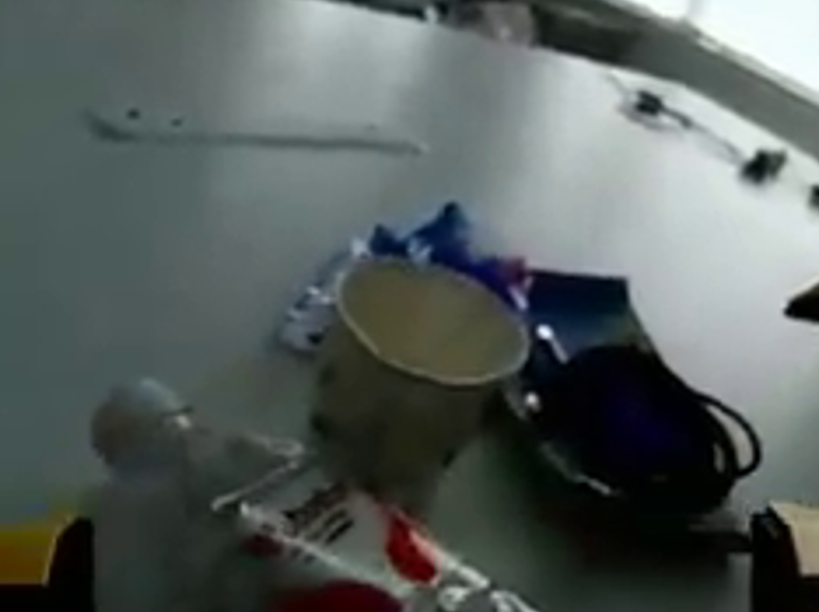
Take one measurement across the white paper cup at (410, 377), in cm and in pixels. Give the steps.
Physical span ≈ 5.5 cm
Edge pixels: (334, 323), (477, 424)
Apparent span = √((477 - 334)² + (424 - 323)²) = 175 px
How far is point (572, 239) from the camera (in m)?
0.59
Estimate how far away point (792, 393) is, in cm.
46.4
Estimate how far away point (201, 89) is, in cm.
62.4
